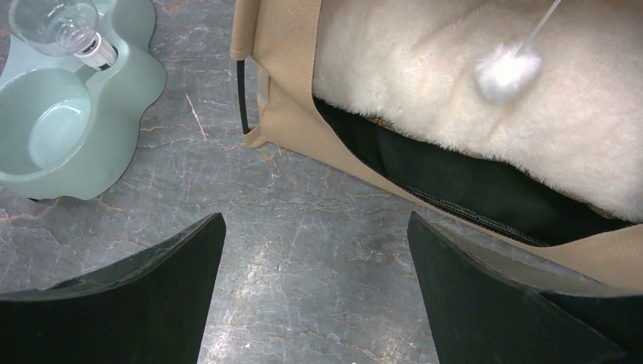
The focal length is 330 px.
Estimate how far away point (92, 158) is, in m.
0.330
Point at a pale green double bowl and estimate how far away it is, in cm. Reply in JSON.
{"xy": [72, 108], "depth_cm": 38.5}
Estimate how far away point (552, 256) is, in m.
0.268
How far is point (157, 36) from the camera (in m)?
0.419
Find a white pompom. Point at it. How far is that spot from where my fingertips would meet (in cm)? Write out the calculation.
Where the fingertips would meet: pixel (315, 221), depth: about 14.9 cm
White pompom: pixel (505, 71), depth: about 21.1 cm
Forward = object depth - fingertip depth = 21.1 - 14.9 = 6.2 cm
Right of the fingertips: about 12.3 cm
Down from the fingertips: about -9.0 cm
Straight-line distance = sqrt(forward^2 + right^2 + down^2) = sqrt(6.2^2 + 12.3^2 + (-9.0)^2) = 16.5 cm
